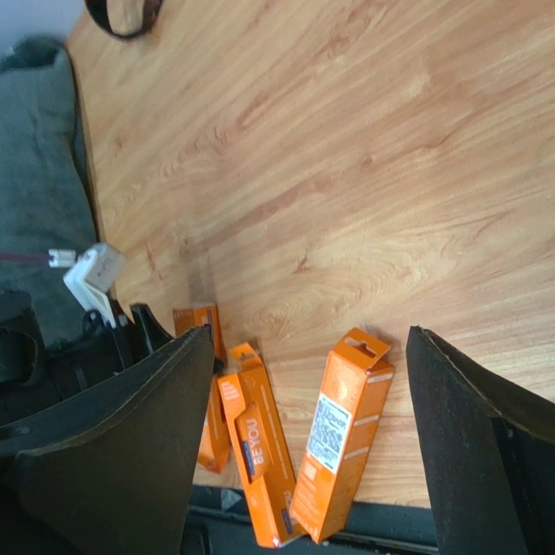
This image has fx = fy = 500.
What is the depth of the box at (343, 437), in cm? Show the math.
True size ~ 4.8 cm
Edges: (311, 427), (370, 446)
Apparent size = sqrt((370 - 311)**2 + (446 - 427)**2) = 62 px
Depth = focal length * true size / apparent size = 500 * 4.8 / 62 = 38.7 cm
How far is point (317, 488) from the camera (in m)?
0.393
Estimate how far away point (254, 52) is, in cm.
46.6
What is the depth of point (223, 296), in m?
0.528
